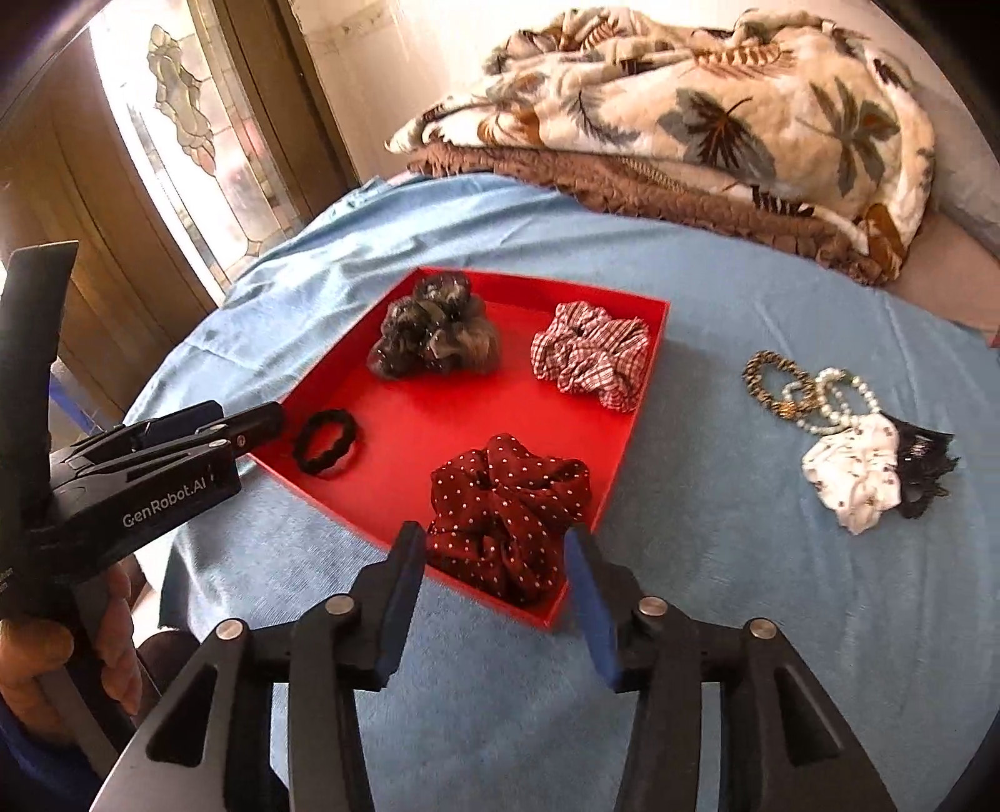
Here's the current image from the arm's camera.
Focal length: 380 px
width check, the grey-black scrunchie at (x=435, y=335) vs 1 in: is it wider
=> yes
What depth would a depth sensor at the camera report for the red checked scrunchie at (x=591, y=356)? I need it in inches.
=> approx. 9.1 in
Could you check which is nearer to the camera, the red tray or the dark red dotted scrunchie at (x=507, y=516)?
=> the dark red dotted scrunchie
